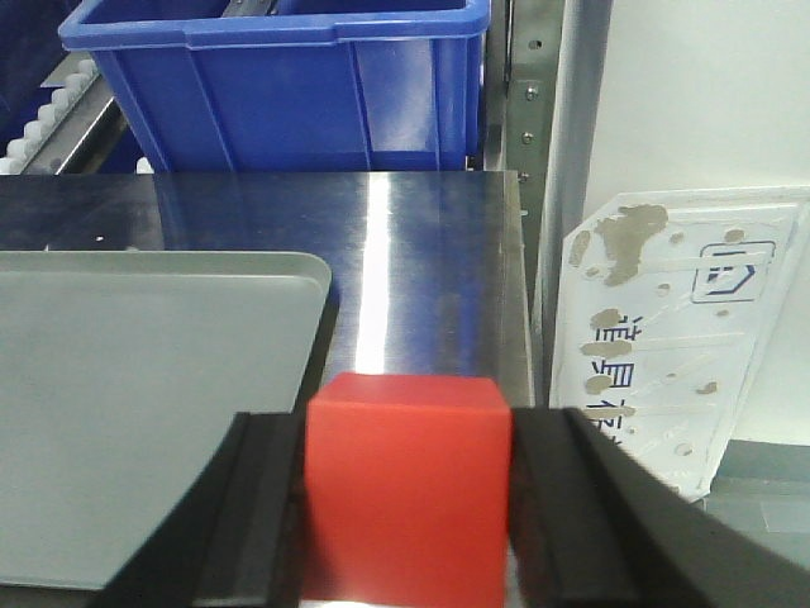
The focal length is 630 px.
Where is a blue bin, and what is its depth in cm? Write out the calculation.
Pixel: (324, 85)
Opposite edges: (110, 85), (480, 85)
Size in the image = 480 - 110 = 370 px
True size ≈ 31.4 cm
Distance from the camera = focal length · true size / size in the image = 630 · 31.4 / 370 = 53.5 cm
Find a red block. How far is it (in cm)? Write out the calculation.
Pixel: (406, 465)
Opposite edges: (306, 488), (506, 494)
Size in the image = √((506 - 306)² + (494 - 488)²) = 200 px
True size ≈ 3.2 cm
Distance from the camera = focal length · true size / size in the image = 630 · 3.2 / 200 = 10.1 cm
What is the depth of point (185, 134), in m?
0.57
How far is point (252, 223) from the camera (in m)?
0.52
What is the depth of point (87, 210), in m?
0.56
